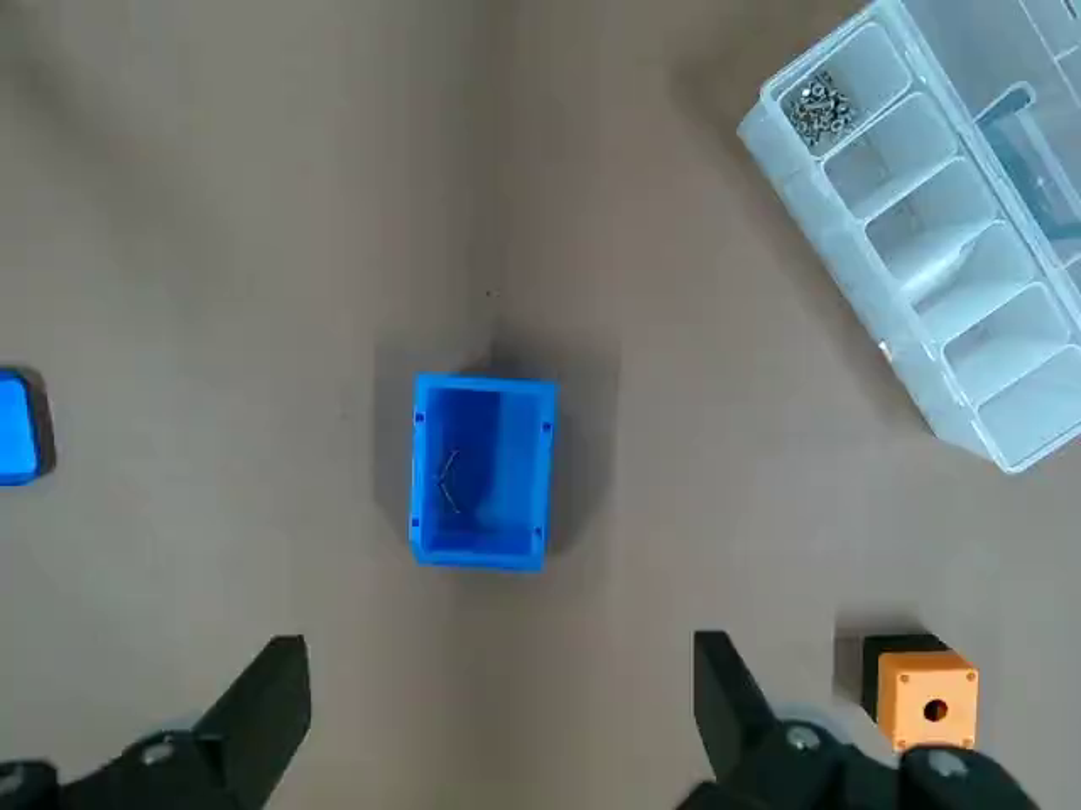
<question>Could you tell me whether the box would fit into a gap 60 millimetres wide? Answer yes or no.</question>
<answer>no</answer>
